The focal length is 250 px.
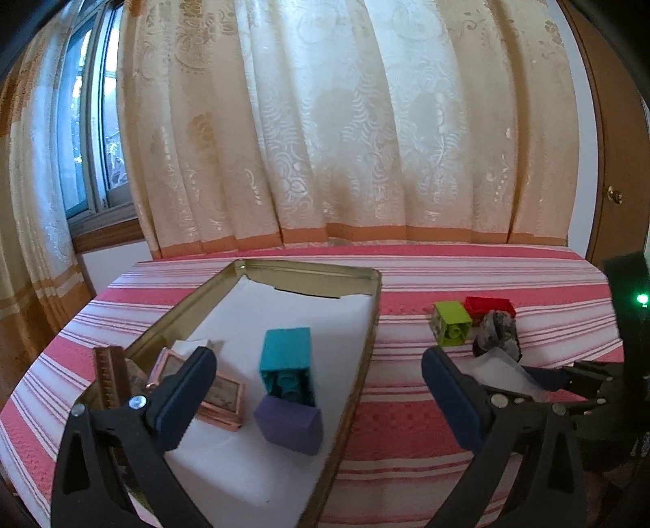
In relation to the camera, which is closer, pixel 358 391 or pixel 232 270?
pixel 358 391

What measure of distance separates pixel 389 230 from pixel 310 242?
15.6cm

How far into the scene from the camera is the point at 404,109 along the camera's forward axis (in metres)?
0.352

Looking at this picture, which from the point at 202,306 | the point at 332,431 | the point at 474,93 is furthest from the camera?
the point at 474,93

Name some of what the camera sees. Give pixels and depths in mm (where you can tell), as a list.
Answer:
- gold tin tray (367, 325)
- teal brick (286, 353): 149 mm
- cream curtain (325, 121): 386 mm
- window (81, 142)
- wooden door (617, 182)
- pink-rimmed flat case (223, 399): 157 mm

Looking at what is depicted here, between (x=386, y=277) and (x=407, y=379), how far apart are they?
0.188 m

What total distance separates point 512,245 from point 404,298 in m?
0.366

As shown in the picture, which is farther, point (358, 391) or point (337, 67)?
point (337, 67)

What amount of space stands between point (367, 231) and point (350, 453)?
1.294 feet

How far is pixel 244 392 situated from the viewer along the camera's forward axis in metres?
0.190

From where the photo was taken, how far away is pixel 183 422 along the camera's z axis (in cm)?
6.8

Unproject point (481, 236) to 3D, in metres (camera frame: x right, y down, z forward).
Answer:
(0.357, -0.092, 0.454)

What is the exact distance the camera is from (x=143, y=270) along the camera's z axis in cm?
46.0

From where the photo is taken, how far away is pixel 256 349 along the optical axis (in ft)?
0.780

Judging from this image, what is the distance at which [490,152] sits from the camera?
0.362 meters

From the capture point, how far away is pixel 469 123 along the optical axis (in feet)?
1.097

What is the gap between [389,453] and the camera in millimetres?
137

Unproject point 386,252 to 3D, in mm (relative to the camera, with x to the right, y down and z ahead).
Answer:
(124, -46, 437)
